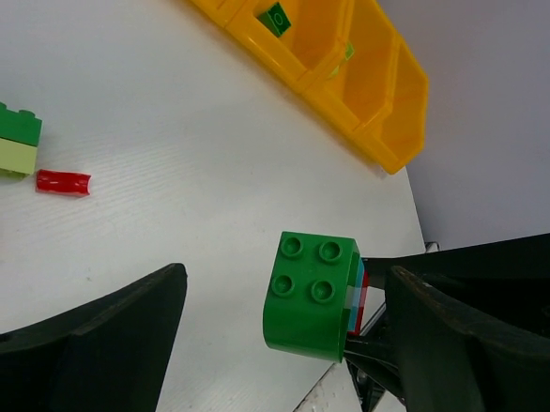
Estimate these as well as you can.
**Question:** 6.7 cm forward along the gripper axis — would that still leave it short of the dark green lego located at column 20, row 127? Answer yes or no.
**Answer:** yes

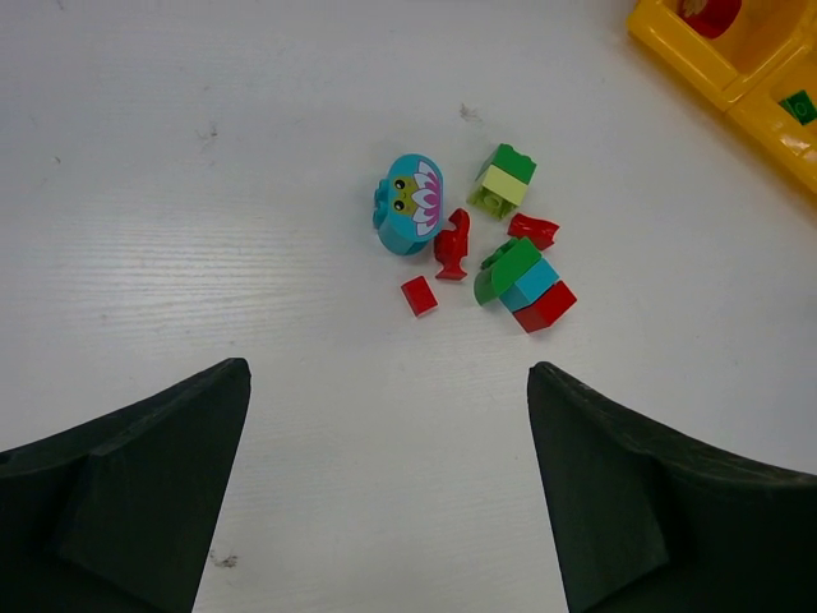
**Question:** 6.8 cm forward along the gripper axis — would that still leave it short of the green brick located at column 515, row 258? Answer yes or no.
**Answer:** yes

